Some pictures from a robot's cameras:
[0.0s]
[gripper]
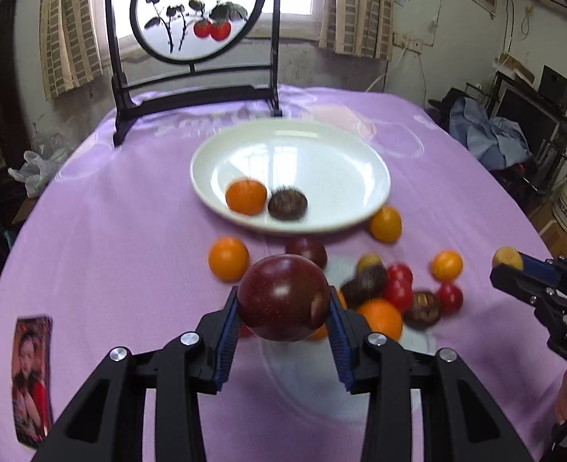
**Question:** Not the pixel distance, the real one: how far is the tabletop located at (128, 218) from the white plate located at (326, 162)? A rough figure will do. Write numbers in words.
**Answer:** Twenty-eight centimetres

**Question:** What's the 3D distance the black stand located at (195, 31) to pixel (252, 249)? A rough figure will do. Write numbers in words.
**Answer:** Forty-four centimetres

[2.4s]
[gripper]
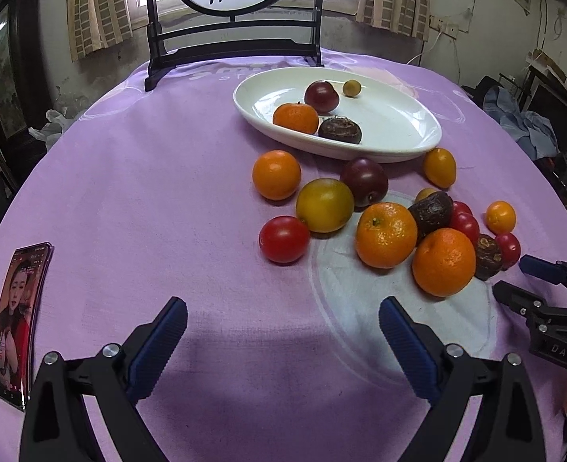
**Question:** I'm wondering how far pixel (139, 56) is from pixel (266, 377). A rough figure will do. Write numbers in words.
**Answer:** One hundred thirty-three centimetres

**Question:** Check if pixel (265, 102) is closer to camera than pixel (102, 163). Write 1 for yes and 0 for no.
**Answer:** 0

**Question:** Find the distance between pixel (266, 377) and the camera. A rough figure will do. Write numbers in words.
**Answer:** Eleven centimetres

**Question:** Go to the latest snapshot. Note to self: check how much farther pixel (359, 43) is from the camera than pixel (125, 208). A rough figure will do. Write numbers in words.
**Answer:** Sixty-seven centimetres

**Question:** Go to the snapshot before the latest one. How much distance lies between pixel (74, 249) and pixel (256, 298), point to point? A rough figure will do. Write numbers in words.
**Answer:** Twenty-eight centimetres

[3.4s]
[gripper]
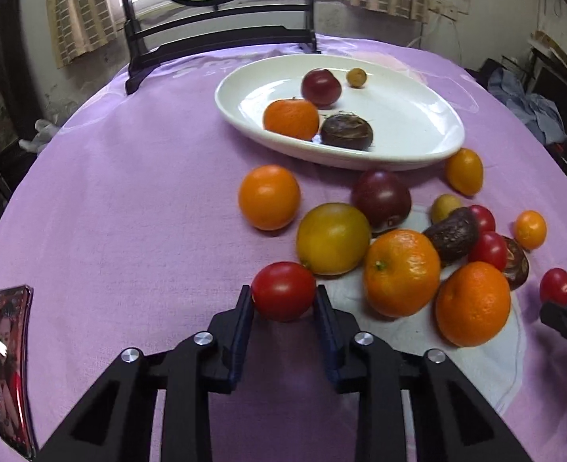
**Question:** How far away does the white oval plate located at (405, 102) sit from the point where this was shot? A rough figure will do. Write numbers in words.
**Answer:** Twenty-five centimetres

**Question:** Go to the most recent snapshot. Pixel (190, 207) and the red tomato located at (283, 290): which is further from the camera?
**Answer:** Pixel (190, 207)

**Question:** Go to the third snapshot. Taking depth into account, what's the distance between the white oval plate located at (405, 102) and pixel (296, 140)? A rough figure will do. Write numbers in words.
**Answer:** Twenty-one centimetres

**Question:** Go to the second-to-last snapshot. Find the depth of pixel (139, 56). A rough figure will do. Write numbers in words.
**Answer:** Seventy-nine centimetres

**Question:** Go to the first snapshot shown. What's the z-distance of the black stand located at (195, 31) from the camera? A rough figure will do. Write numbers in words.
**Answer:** Thirty-three centimetres

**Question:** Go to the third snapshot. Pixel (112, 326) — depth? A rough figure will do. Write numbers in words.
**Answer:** Eleven centimetres

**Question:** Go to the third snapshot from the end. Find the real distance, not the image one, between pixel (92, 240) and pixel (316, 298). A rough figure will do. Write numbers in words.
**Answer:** Twenty-eight centimetres

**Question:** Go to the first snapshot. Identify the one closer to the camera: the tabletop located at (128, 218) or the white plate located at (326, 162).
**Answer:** The tabletop

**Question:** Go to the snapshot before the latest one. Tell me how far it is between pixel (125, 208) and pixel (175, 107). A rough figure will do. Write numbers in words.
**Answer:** Nineteen centimetres

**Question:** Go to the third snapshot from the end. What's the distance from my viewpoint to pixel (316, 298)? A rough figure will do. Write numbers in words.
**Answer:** Ten centimetres

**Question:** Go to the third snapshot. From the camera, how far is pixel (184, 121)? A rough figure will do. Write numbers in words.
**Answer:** Twenty-three centimetres

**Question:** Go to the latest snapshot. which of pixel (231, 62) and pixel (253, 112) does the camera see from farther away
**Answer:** Pixel (231, 62)

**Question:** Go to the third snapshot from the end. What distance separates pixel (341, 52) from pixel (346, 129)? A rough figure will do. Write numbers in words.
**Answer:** Fifty-eight centimetres

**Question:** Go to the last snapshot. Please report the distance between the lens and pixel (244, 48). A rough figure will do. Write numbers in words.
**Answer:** Thirty-nine centimetres

